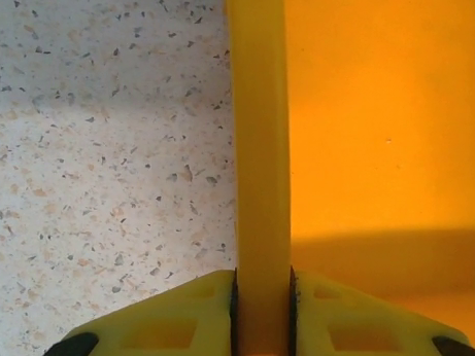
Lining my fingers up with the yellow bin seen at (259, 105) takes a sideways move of 1 millimetre to the left.
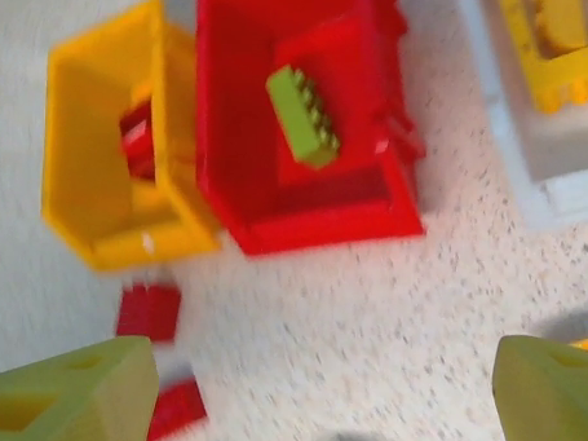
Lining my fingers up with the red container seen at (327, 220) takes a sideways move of 4 millimetres to the right.
